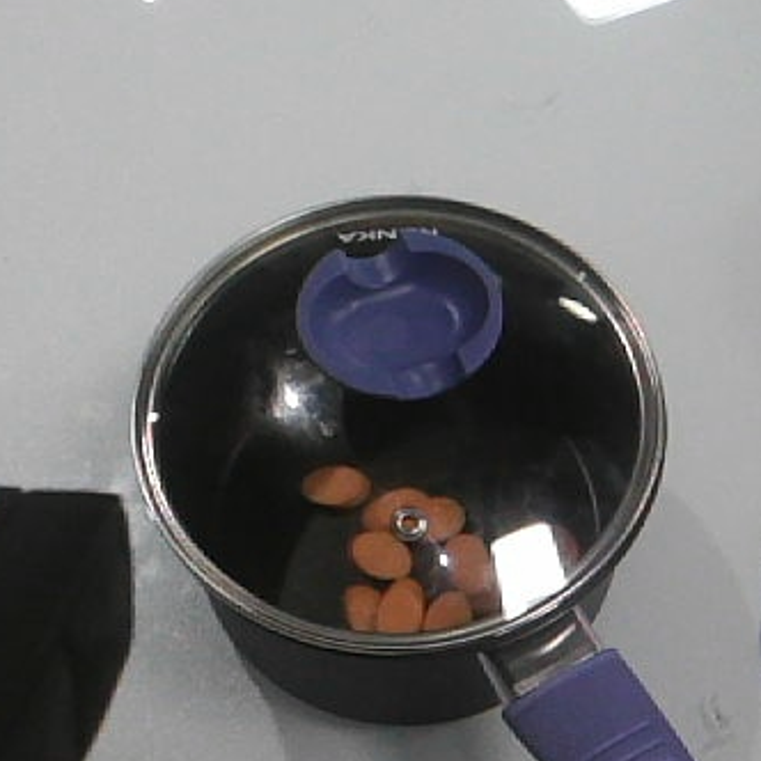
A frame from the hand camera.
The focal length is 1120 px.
Operator: How far into the scene is the lid seen at (454, 377), counting from the camera? Measure in millimetres. No need to be exact.
Robot: Approx. 328mm.
Operator: how wide would u say the lid seen at (454, 377) is
Measure in millimetres. No need to be exact.
Robot: Approx. 173mm.
